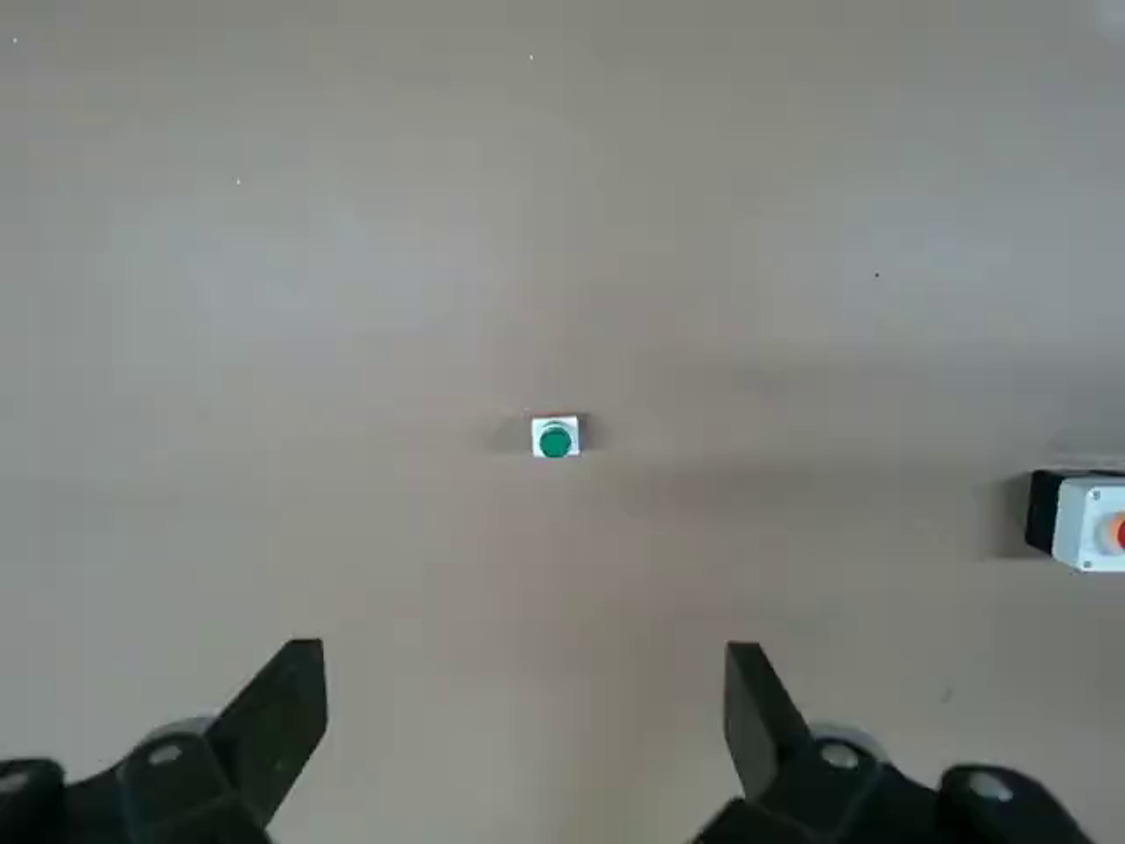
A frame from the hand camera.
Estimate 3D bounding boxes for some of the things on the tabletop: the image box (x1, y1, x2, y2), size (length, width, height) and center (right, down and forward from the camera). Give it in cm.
- white cube with green circle: [531, 415, 582, 459], [3.5, 2.5, 6.2], [-0.5, 0.9, 55.8] cm

